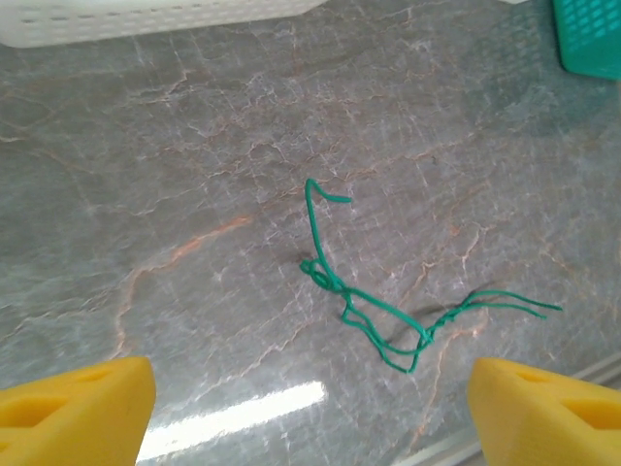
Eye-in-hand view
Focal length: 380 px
What translation, sideways and vertical only, points the jaws at the white basket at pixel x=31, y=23? Reply in plain English.

Correction is 5 inches left and 3 inches up.

How far ahead of the fingertips is the white basket, measured along the gripper's pointing direction? Reply in plain English.

That'd be 5 inches.

